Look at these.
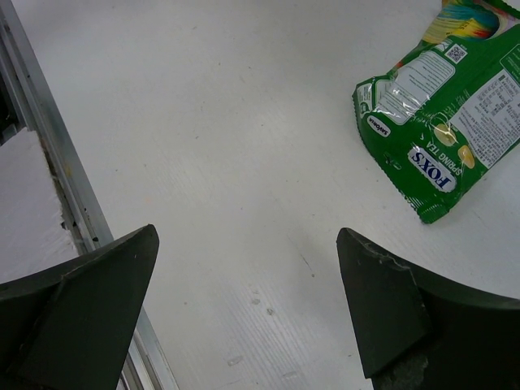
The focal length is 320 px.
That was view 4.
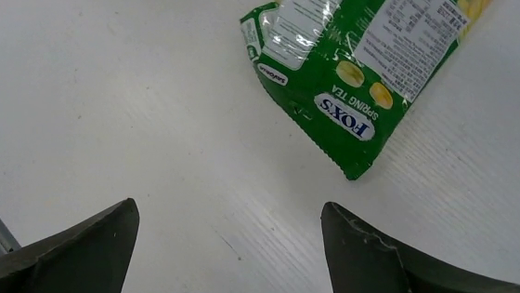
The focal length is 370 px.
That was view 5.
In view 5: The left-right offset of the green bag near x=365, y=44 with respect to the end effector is 7.7 cm to the right.
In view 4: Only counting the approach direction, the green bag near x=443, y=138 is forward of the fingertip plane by 10.7 cm.
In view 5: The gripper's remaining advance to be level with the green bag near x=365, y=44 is 11.1 cm.
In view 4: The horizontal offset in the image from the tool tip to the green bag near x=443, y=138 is 14.5 cm to the right.
